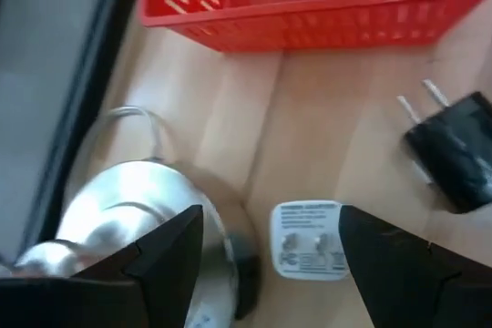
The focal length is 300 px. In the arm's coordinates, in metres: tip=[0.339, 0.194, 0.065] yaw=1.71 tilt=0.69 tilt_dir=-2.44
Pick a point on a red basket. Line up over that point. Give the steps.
Red basket: at (307, 23)
Going straight down, the gripper lands at: (289, 220)
Offset right in the image: about 0.014 m
Offset up in the image: about 0.089 m
Image right, in the arm's axes = (cos(yaw), sin(yaw)) = (cos(1.71), sin(1.71)) = (-0.139, 0.990)
Image up, in the arm's axes = (-sin(yaw), cos(yaw)) = (-0.990, -0.139)
Move = offset right * image right + offset up * image up = 0.014 * (-0.139, 0.990) + 0.089 * (-0.990, -0.139) = (-0.090, 0.001) m
Goal = tip + move = (0.339, 0.194) + (-0.090, 0.001) = (0.249, 0.195) m
Length of the move = sqrt((-0.090)^2 + 0.001^2) = 0.090 m
Lined up before moving (within 0.02 m)? 0.090 >= 0.02, so no
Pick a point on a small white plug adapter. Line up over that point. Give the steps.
Small white plug adapter: at (309, 239)
Going straight down, the gripper lands at: (289, 220)
Offset right in the image: about 0.008 m
Offset up in the image: about -0.008 m
Image right, in the arm's axes = (cos(yaw), sin(yaw)) = (cos(1.71), sin(1.71)) = (-0.139, 0.990)
Image up, in the arm's axes = (-sin(yaw), cos(yaw)) = (-0.990, -0.139)
Move = offset right * image right + offset up * image up = 0.008 * (-0.139, 0.990) + (-0.008) * (-0.990, -0.139) = (0.007, 0.009) m
Goal = tip + move = (0.339, 0.194) + (0.007, 0.009) = (0.346, 0.203) m
Length of the move = sqrt(0.007^2 + 0.009^2) = 0.011 m
Lined up before moving (within 0.02 m)? 0.011 < 0.02, so yes
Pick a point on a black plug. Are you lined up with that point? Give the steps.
Black plug: at (462, 155)
Going straight down, the gripper lands at: (289, 220)
Offset right in the image: about 0.069 m
Offset up in the image: about 0.024 m
Image right, in the arm's axes = (cos(yaw), sin(yaw)) = (cos(1.71), sin(1.71)) = (-0.139, 0.990)
Image up, in the arm's axes = (-sin(yaw), cos(yaw)) = (-0.990, -0.139)
Move = offset right * image right + offset up * image up = 0.069 * (-0.139, 0.990) + 0.024 * (-0.990, -0.139) = (-0.033, 0.065) m
Goal = tip + move = (0.339, 0.194) + (-0.033, 0.065) = (0.306, 0.259) m
Length of the move = sqrt((-0.033)^2 + 0.065^2) = 0.073 m
Lined up (within 0.02 m)? 0.073 >= 0.02, so no
